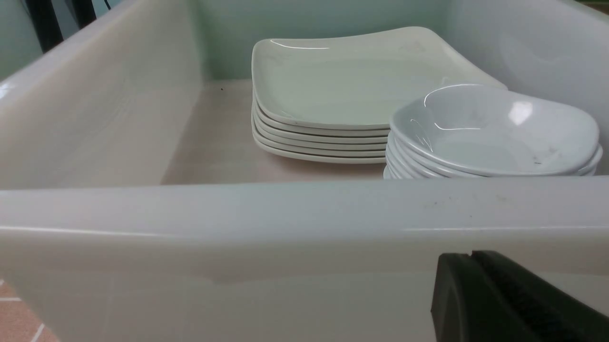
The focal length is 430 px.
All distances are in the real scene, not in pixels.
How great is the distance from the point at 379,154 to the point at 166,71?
0.238m

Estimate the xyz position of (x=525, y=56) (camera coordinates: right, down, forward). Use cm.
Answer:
(20.6, -11.4, 40.8)

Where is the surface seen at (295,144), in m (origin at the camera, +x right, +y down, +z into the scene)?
(-0.010, -0.029, 0.387)

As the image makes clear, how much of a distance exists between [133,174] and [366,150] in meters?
0.200

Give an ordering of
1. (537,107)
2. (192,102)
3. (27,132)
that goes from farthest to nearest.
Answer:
1. (192,102)
2. (537,107)
3. (27,132)

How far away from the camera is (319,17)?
0.567 metres

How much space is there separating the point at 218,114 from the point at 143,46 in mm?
138

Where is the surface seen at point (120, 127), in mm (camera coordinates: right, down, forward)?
(-148, -39, 342)

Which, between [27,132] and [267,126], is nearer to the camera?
[27,132]

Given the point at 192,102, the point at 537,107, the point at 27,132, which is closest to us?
the point at 27,132

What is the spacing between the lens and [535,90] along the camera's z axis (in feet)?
1.271

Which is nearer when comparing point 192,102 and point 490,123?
point 490,123

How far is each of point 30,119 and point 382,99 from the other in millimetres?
325

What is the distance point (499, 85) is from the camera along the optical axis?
0.415 meters

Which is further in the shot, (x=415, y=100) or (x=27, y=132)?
(x=415, y=100)

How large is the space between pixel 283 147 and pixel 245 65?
249 millimetres

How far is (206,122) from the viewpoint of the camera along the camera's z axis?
50.4cm

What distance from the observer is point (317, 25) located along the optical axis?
1.878 ft

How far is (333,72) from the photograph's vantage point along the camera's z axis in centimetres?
51.6

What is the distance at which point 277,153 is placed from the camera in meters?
0.399

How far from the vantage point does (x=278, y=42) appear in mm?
541

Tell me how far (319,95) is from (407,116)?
0.169 metres

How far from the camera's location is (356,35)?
0.566m
